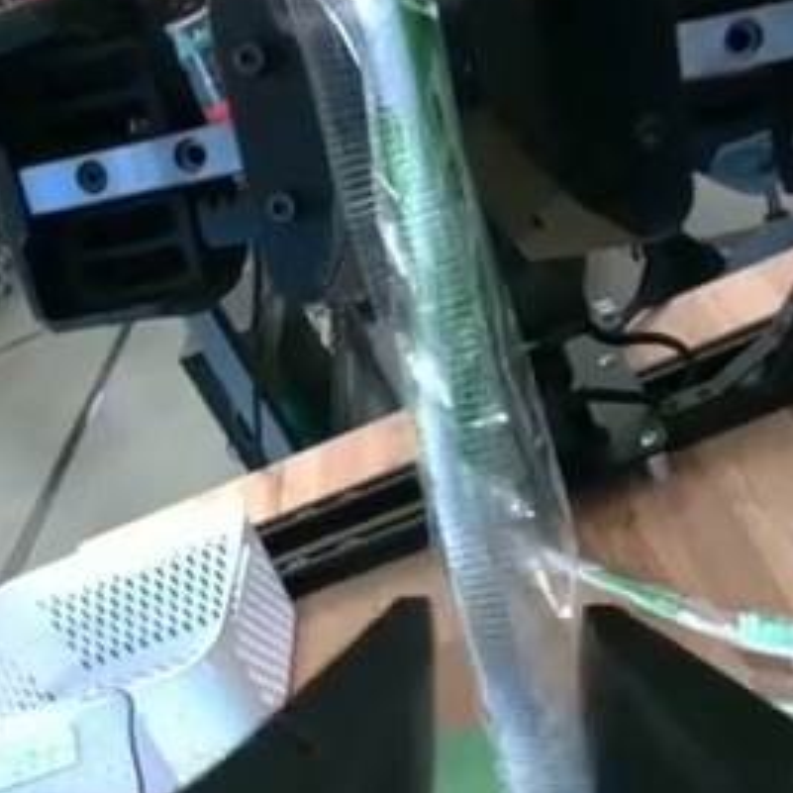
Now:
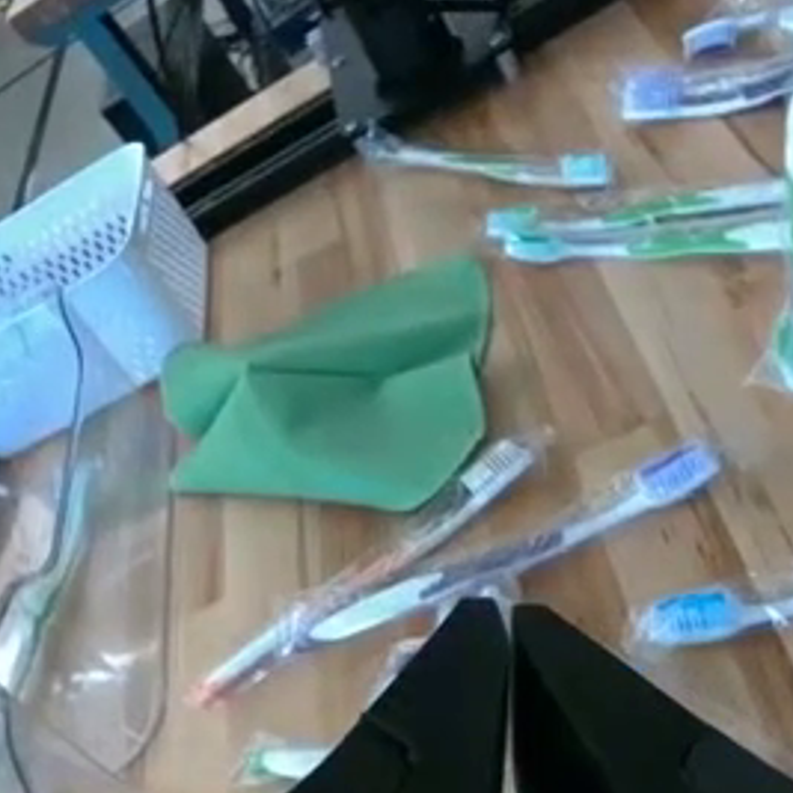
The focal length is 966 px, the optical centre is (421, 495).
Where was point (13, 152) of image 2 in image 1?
[85, 374]
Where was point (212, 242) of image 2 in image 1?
[300, 603]
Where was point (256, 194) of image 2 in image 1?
[357, 559]
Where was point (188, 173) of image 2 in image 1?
[279, 515]
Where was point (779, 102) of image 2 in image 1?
out of view
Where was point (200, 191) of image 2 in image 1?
[291, 541]
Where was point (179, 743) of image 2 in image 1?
out of view
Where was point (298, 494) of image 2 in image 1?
out of view
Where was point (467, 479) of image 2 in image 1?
out of view
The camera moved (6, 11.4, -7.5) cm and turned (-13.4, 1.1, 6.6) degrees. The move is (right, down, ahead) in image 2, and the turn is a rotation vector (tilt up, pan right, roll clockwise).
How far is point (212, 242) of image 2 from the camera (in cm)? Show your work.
In image 1: (300, 603)
Lens distortion: small
With the camera's turn undone = (300, 603) rotated by (13.4, -1.1, -6.6) degrees = (281, 391)
Parallax in y = 391 − 242 = 149 px
Pixels from centre = 391 − 495 = -104 px
Depth = (focal length × move down − pixels from centre × move ahead) / parallax = (966 × 11.4 − (-104) × (-7.5)) / 149 = (11012.4 − 780) / 149 = 10232.4 / 149 = 68.7 cm
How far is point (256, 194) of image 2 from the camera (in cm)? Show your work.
In image 1: (357, 559)
Lens distortion: small
With the camera's turn undone = (357, 559) rotated by (13.4, -1.1, -6.6) degrees = (332, 340)
Parallax in y = 340 − 194 = 146 px
Pixels from centre = 340 − 495 = -155 px
Depth = (focal length × move down − pixels from centre × move ahead) / parallax = (966 × 11.4 − (-155) × (-7.5)) / 146 = (11012.4 − 1162.5) / 146 = 9849.9 / 146 = 67.5 cm
